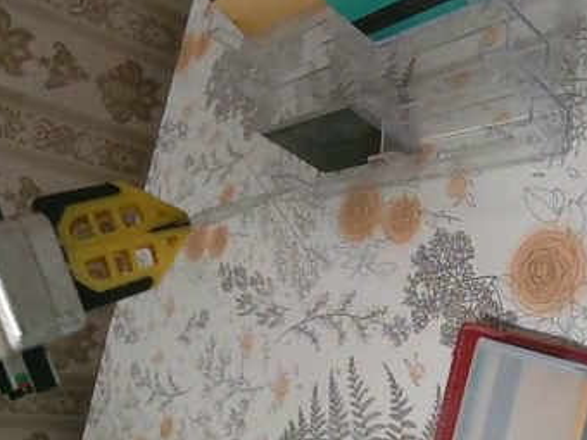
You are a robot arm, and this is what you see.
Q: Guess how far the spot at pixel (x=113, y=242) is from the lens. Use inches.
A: 11.9 inches
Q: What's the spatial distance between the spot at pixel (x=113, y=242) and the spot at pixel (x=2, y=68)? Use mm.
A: 480 millimeters
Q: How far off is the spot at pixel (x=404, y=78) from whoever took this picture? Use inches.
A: 16.6 inches
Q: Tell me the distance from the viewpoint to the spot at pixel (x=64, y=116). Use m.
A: 0.741 meters
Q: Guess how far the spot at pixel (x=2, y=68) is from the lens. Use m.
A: 0.706 meters
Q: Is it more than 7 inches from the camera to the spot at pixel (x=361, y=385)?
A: yes
